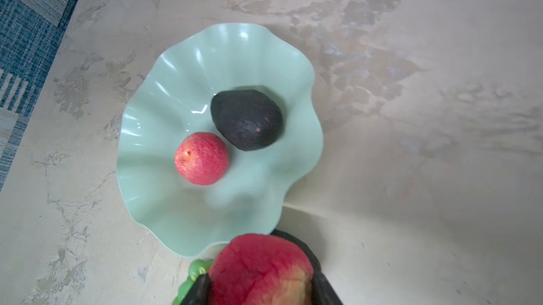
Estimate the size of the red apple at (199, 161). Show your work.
Physical size ≈ 5.4 cm
Opposite edges: (184, 177), (221, 140)
Size in pixels = √((221 − 184)² + (177 − 140)²) = 52 px
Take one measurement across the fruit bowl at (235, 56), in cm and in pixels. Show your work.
Physical size ≈ 21.2 cm
Opposite edges: (154, 235), (283, 41)
Size in pixels = √((283 − 154)² + (235 − 41)²) = 233 px
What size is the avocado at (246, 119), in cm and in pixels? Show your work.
Physical size ≈ 7.4 cm
Opposite edges: (213, 122), (282, 117)
Size in pixels = √((282 − 213)² + (122 − 117)²) = 69 px
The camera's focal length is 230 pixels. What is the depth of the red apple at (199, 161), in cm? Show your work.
Distance = focal length × physical size / size in pixels = 230 × 5.4 / 52 = 23.9 cm
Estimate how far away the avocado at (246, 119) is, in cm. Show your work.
Distance = focal length × physical size / size in pixels = 230 × 7.4 / 69 = 24.7 cm
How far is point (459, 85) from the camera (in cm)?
22.4
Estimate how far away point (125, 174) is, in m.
0.251
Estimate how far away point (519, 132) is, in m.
0.199
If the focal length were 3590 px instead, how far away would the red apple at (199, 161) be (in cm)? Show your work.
Distance = focal length × physical size / size in pixels = 3590 × 5.4 / 52 = 372.8 cm
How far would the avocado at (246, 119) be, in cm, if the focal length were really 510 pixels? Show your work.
Distance = focal length × physical size / size in pixels = 510 × 7.4 / 69 = 54.7 cm
